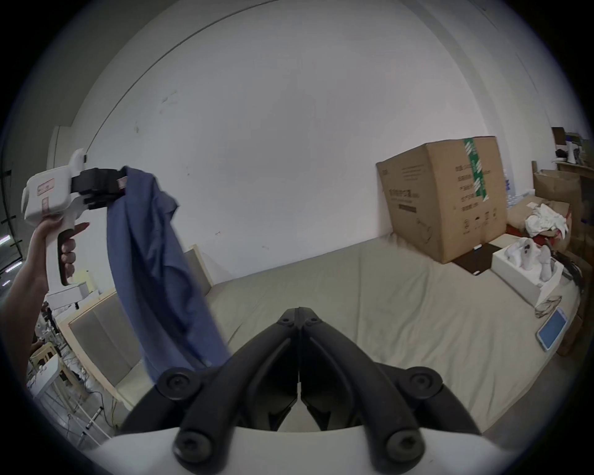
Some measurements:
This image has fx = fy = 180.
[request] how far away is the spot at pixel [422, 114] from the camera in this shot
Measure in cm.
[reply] I'd estimate 87.8 cm.
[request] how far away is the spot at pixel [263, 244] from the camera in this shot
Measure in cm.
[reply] I'd estimate 127.4 cm.
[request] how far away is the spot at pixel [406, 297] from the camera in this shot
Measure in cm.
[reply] I'd estimate 51.1 cm.
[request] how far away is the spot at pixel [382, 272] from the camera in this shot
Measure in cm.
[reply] I'd estimate 72.1 cm.
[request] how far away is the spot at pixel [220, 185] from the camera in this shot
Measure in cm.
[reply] I'd estimate 119.6 cm.
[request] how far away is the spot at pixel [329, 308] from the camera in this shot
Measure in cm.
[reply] I'd estimate 62.7 cm.
